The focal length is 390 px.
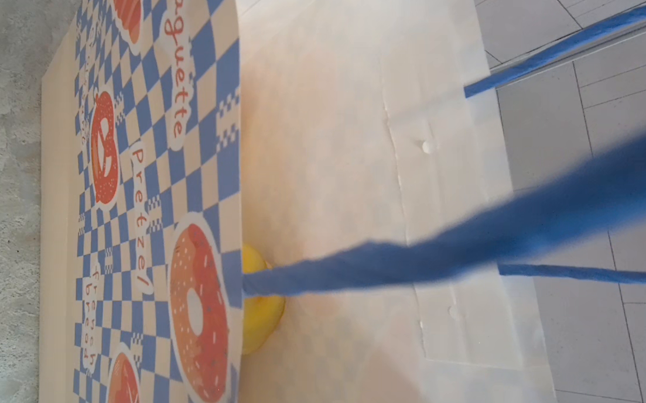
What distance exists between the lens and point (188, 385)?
4.05 inches

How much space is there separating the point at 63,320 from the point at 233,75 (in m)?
0.203

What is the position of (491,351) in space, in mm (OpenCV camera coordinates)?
(78, 68, 218)

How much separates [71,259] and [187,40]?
161 millimetres

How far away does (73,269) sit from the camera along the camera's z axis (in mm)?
200

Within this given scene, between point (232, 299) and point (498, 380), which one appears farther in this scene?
point (498, 380)

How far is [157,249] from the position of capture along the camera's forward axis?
0.123 meters

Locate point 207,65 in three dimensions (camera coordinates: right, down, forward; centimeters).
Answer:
(-3.2, -3.5, 10.3)

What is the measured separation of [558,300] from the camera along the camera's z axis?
2.764 feet

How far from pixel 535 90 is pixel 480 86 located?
0.798 metres

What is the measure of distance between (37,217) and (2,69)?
11.6 centimetres

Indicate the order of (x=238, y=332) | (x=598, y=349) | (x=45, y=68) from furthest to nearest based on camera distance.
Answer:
(x=598, y=349), (x=45, y=68), (x=238, y=332)

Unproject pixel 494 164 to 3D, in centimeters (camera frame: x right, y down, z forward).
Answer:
(8.1, -1.7, 22.1)

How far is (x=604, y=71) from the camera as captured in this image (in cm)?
85.7

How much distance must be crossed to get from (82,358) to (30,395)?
5.09 inches

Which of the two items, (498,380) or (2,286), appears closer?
(498,380)

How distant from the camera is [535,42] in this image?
81.8cm

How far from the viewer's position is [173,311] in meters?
0.112

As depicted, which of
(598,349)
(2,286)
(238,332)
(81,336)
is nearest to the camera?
(238,332)

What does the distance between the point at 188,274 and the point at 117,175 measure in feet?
0.243

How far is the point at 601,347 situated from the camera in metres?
0.799

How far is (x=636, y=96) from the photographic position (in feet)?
2.704

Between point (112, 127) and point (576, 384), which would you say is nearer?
point (112, 127)
